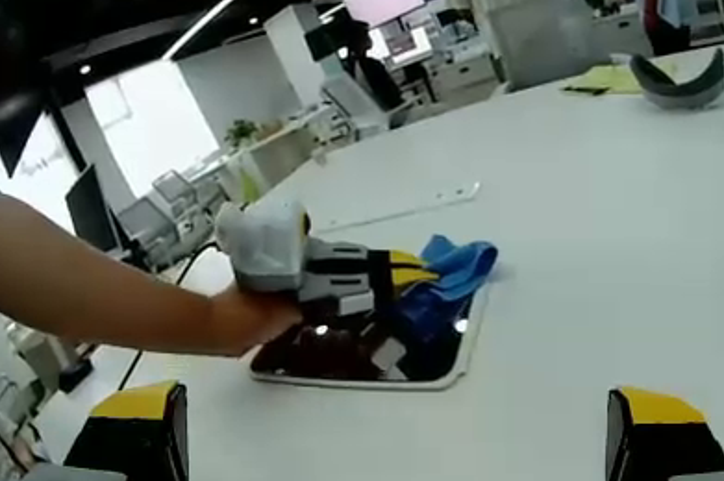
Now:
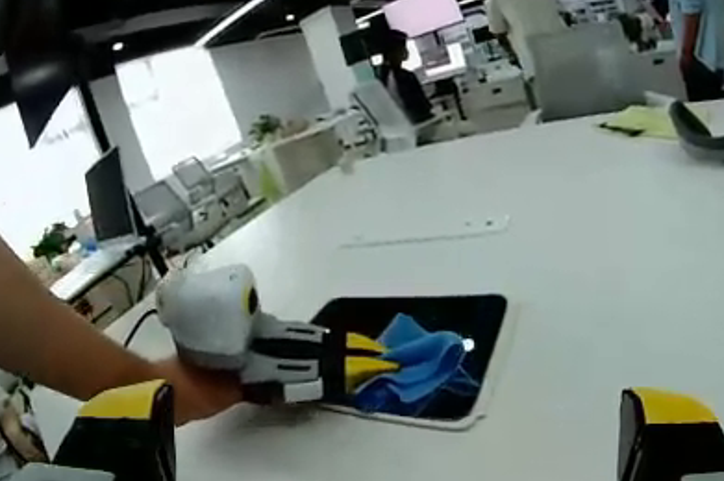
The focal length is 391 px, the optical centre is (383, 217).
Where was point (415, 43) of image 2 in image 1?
[380, 32]
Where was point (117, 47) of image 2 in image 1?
[84, 70]
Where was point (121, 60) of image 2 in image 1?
[90, 82]
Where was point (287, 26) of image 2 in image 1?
[252, 30]
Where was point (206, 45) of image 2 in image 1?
[173, 57]
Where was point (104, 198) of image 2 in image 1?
[86, 218]
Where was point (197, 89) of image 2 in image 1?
[168, 103]
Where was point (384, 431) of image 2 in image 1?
[369, 399]
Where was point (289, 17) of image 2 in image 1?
[253, 20]
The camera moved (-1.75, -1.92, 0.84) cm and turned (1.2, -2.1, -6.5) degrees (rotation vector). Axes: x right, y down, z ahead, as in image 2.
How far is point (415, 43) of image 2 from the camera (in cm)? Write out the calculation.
Same point in image 1: (380, 32)
Lens distortion: too large to triangulate
Depth by eye ~ 302.7 cm
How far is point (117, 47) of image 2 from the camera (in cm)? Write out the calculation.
Same point in image 1: (84, 70)
Lens distortion: too large to triangulate
Depth by eye ~ 373.8 cm
